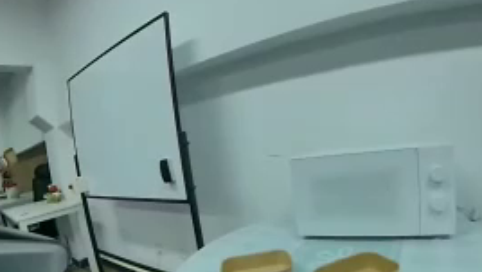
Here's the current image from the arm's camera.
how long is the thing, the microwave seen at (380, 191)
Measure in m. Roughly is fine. About 0.44 metres
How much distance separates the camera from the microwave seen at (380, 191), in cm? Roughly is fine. About 70 centimetres
